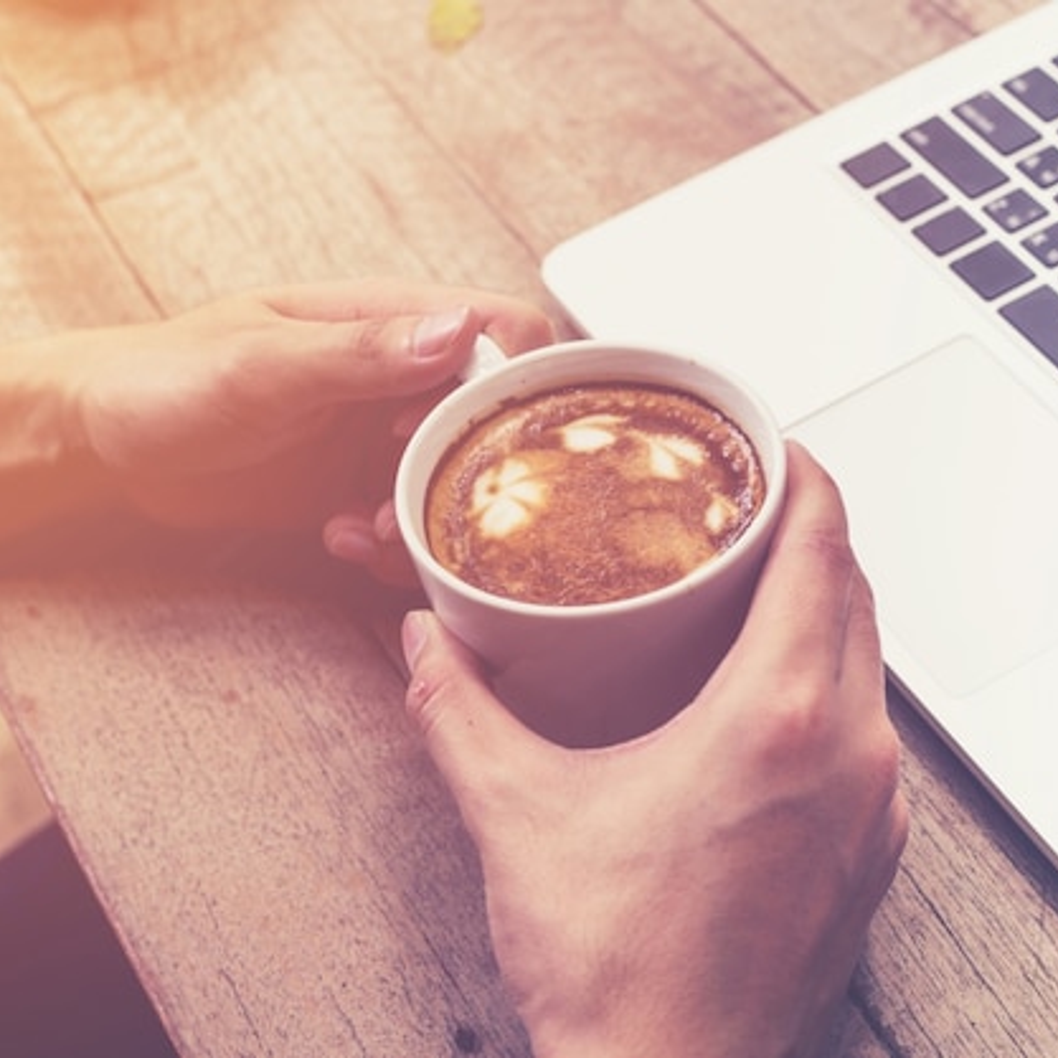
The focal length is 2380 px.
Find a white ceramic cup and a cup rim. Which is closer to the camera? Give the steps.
White ceramic cup: pixel (610, 635), depth ≈ 49.5 cm
Cup rim: pixel (551, 364), depth ≈ 54.5 cm
Comparison: 49.5 < 54.5
Closer: white ceramic cup
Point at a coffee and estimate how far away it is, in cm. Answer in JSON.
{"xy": [592, 493], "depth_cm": 54.5}
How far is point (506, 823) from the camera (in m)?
0.505
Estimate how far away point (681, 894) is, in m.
0.495
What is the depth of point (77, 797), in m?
0.577
